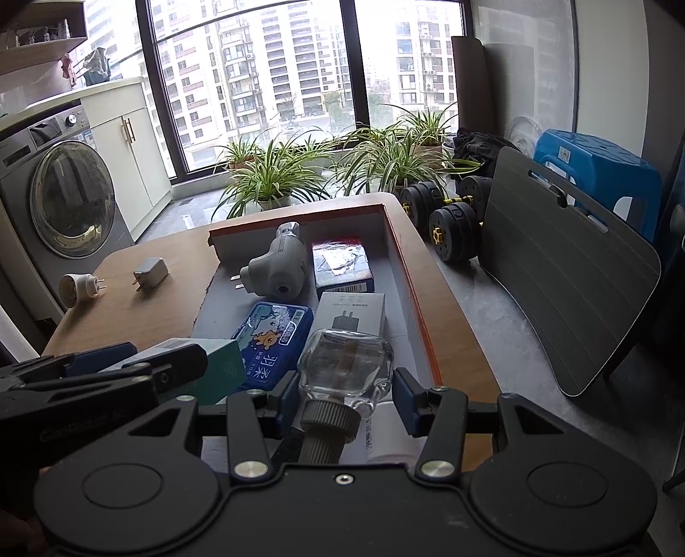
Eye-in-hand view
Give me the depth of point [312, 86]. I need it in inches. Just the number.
59.8
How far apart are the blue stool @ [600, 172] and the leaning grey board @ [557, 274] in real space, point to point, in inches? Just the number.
9.7
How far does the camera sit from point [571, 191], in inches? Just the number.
19.7
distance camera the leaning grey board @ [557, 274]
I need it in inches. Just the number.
22.7
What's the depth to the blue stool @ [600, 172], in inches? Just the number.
17.4
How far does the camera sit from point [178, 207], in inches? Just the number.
66.5
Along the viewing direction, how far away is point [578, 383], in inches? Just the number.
20.2
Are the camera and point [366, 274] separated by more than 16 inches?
No.
